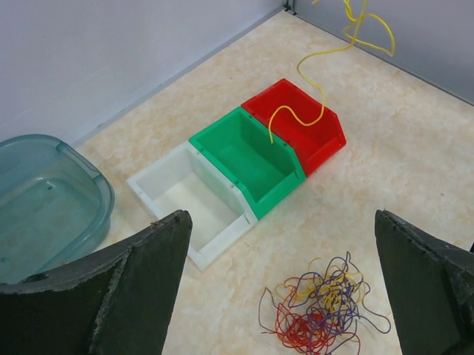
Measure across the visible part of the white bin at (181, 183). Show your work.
Real size ≈ 18.4 cm
Edge pixels: (159, 159), (231, 244)
Size in pixels = sqrt((231 - 159)^2 + (244 - 159)^2) = 111 px
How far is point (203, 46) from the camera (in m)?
0.793
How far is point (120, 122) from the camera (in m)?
0.668
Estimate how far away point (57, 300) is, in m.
0.062
